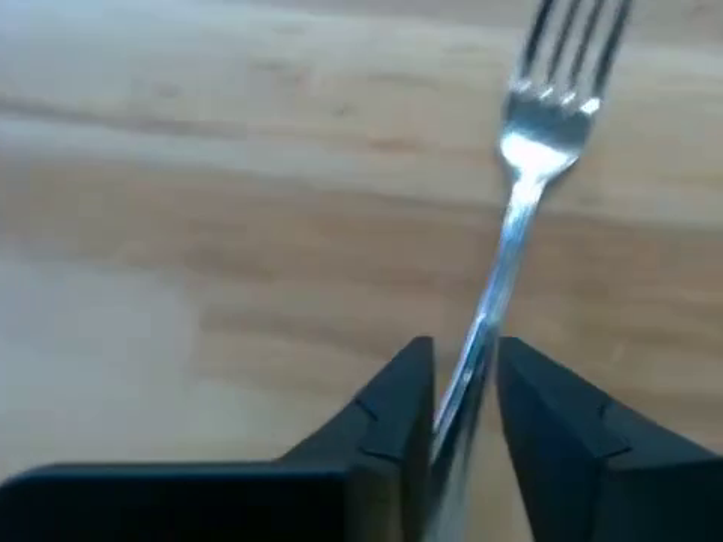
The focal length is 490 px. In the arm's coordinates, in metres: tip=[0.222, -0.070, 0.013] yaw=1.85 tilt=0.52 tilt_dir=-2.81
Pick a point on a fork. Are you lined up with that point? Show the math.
Fork: at (536, 143)
Where the gripper would land: (466, 354)
Offset right in the picture ≈ 0.021 m
Offset up in the picture ≈ 0.062 m
Picture right, in the arm's axes = (cos(yaw), sin(yaw)) = (cos(1.85), sin(1.85)) = (-0.276, 0.961)
Picture up, in the arm's axes = (-sin(yaw), cos(yaw)) = (-0.961, -0.276)
Move = offset right × picture right + offset up × picture up = 0.021 × (-0.276, 0.961) + 0.062 × (-0.961, -0.276) = (-0.065, 0.003) m
Target = tip + move = (0.222, -0.070) + (-0.065, 0.003) = (0.157, -0.067) m
Distance to move = √((-0.065)² + 0.003²) = 0.065 m
Lined up (within 0.02 m)? 0.065 ≥ 0.02, so no
